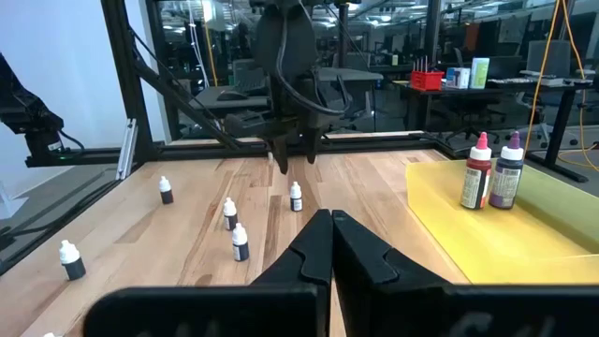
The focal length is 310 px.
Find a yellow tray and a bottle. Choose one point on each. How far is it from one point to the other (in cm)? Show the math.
Yellow tray: pixel (531, 243), depth ≈ 39.0 cm
Bottle: pixel (479, 160), depth ≈ 45.1 cm
Difference in the image plane ≈ 11.3 cm
Depth difference = 45.1 - 39.0 = 6.1 cm
Distance = √(difference in the image plane² + depth difference²) = √(11.3² + 6.1²) = 12.8 cm
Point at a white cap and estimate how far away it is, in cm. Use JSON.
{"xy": [69, 253], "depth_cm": 33.1}
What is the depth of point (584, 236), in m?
0.376
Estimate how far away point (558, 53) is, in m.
2.447
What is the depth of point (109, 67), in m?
2.682
